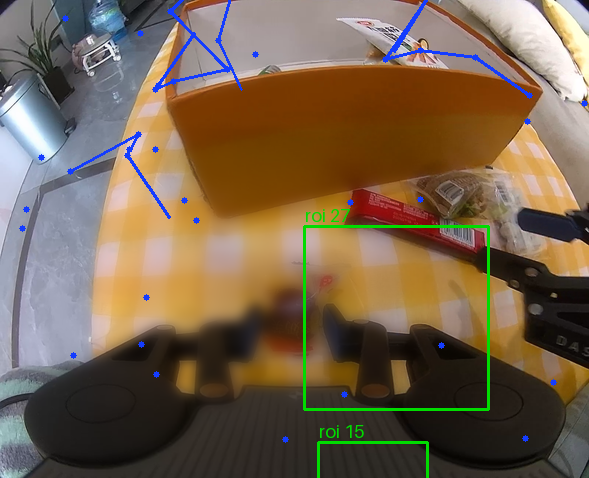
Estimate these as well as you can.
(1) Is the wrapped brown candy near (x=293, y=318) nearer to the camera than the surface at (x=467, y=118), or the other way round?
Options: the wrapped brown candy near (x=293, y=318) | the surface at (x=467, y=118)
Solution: the wrapped brown candy near (x=293, y=318)
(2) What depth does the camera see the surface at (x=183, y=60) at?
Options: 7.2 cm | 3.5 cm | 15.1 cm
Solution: 15.1 cm
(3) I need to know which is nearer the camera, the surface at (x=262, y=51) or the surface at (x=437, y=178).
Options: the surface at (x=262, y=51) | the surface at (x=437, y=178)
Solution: the surface at (x=437, y=178)
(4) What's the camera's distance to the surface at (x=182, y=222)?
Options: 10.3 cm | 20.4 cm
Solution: 20.4 cm
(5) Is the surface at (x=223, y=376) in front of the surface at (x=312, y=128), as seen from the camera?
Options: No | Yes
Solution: Yes
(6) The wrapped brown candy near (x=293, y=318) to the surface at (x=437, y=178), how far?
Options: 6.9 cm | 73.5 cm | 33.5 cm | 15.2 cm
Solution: 15.2 cm
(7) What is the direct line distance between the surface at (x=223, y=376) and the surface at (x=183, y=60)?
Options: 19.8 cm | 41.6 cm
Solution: 19.8 cm
